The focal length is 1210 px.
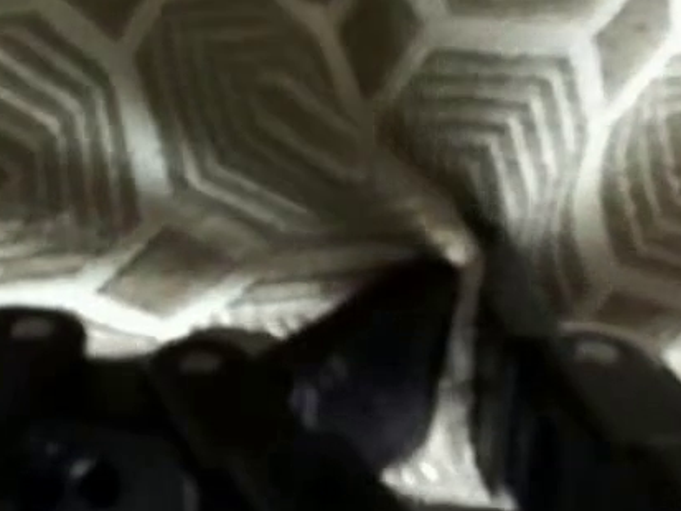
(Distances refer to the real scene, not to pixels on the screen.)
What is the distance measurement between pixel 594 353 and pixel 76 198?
2.47 inches

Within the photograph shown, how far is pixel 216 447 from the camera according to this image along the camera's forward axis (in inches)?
4.26

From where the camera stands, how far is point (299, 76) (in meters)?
0.15

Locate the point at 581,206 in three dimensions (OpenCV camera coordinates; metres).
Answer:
(0.030, -0.006, 0.157)

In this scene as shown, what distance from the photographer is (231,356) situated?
122 millimetres

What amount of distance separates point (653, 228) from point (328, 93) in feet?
0.15

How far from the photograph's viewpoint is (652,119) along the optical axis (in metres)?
0.16

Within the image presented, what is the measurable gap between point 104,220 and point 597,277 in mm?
64

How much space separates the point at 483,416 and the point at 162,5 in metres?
0.06

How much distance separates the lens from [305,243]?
0.15 metres

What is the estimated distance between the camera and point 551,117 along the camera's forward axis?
5.99 inches

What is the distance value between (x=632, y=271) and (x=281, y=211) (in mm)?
48

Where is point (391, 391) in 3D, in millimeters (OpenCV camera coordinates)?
(5, 13, 122)

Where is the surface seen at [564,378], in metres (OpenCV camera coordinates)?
(0.022, 0.012, 0.128)

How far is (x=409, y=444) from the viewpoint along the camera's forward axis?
0.343ft

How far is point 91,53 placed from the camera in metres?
0.14

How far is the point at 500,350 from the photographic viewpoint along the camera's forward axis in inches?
5.56

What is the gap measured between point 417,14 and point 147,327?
5.1 cm
